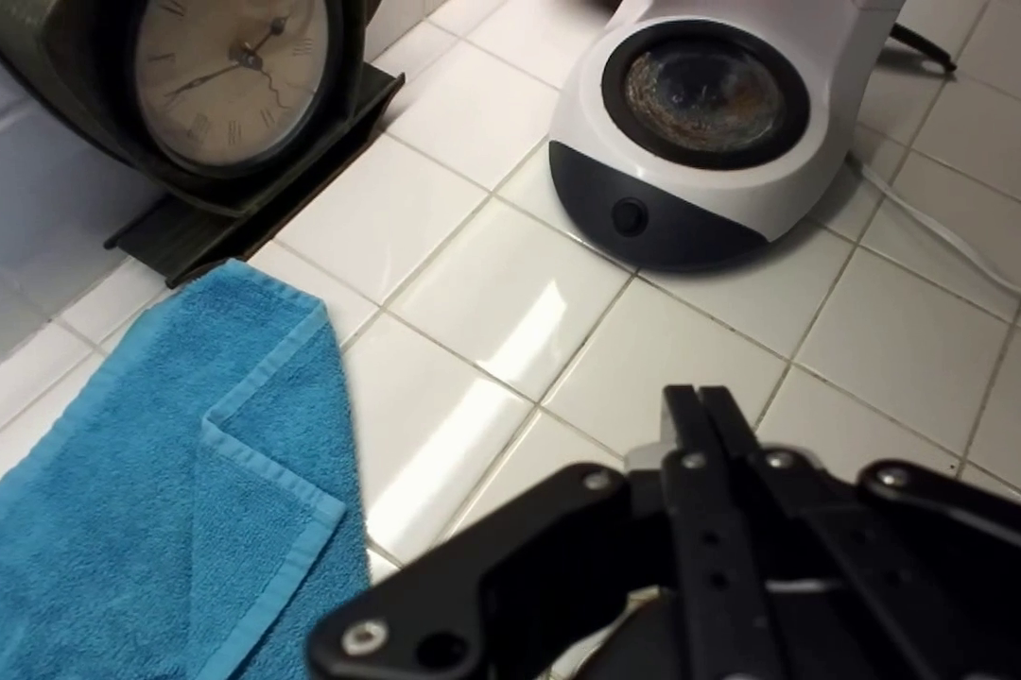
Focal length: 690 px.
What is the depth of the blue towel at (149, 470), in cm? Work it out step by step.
Physical size ≈ 17.7 cm
Endpoints: (11, 470), (355, 470)
Apparent size = 355 - 11 = 344 px
Distance = focal length · physical size / apparent size = 690 · 17.7 / 344 = 35.5 cm
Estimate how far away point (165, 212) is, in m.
0.41
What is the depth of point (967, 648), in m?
0.07
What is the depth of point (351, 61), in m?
0.43
